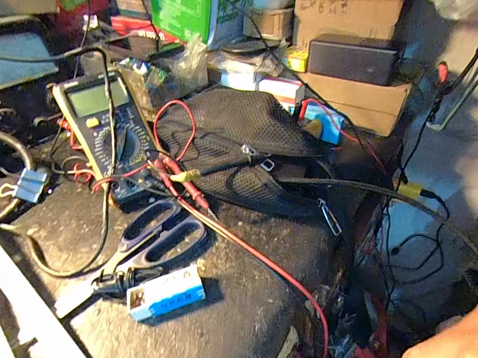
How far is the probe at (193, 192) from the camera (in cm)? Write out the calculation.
Endpoints: (163, 156), (217, 220)
Real size ≈ 9.9 cm
Size in the image = √((217 − 163)² + (220 − 156)²) = 84 px
Focal length ≈ 260 px
Depth = focal length × real size / size in the image = 260 × 9.9 / 84 = 30.6 cm
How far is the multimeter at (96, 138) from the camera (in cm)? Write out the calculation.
Endpoints: (81, 76), (145, 195)
Real size ≈ 16.4 cm
Size in the image = √((145 − 81)² + (195 − 76)²) = 135 px
Depth = focal length × real size / size in the image = 260 × 16.4 / 135 = 31.6 cm
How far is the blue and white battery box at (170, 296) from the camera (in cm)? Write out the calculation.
Endpoints: (127, 308), (201, 280)
Real size ≈ 6.8 cm
Size in the image = √((201 − 127)² + (308 − 280)²) = 79 px
Depth = focal length × real size / size in the image = 260 × 6.8 / 79 = 22.4 cm
